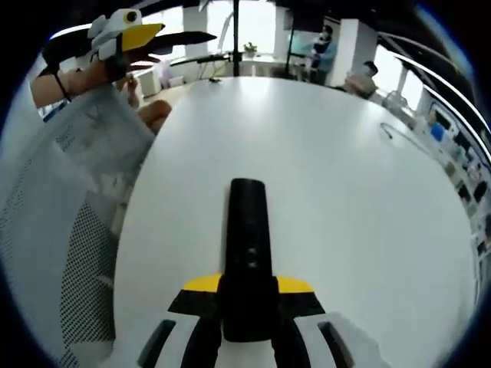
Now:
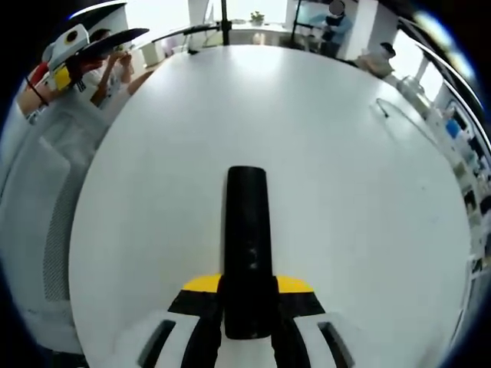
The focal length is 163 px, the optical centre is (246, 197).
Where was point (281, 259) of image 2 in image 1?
[376, 245]
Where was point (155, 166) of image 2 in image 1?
hidden
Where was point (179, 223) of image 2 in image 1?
[301, 232]
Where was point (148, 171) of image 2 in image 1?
hidden
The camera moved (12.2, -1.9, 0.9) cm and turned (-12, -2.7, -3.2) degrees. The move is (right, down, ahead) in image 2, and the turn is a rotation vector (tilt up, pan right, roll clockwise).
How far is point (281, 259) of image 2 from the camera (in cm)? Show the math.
In image 1: (376, 245)
Lens distortion: too large to triangulate
Depth by eye ≈ 13.0 cm
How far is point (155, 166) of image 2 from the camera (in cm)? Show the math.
In image 1: hidden, so can't triangulate
Depth by eye ≈ 16.9 cm
